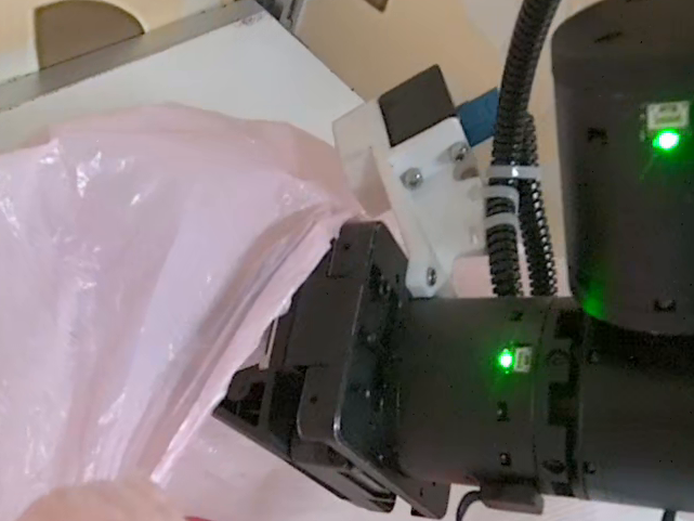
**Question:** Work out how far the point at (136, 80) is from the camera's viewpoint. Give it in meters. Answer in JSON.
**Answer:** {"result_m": 0.524}

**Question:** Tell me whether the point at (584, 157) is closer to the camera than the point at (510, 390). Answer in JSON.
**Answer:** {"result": true}

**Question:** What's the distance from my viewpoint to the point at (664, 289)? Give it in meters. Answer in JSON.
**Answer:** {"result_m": 0.153}

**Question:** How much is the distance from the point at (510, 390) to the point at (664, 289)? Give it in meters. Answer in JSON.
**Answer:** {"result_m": 0.050}

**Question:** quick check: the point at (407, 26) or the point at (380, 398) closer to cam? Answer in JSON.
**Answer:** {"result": "point at (380, 398)"}

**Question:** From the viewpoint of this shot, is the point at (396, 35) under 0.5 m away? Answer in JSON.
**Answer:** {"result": false}

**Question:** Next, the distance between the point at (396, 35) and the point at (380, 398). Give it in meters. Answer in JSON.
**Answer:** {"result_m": 0.491}

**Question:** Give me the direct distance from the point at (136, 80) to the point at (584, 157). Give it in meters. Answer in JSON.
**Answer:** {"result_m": 0.427}

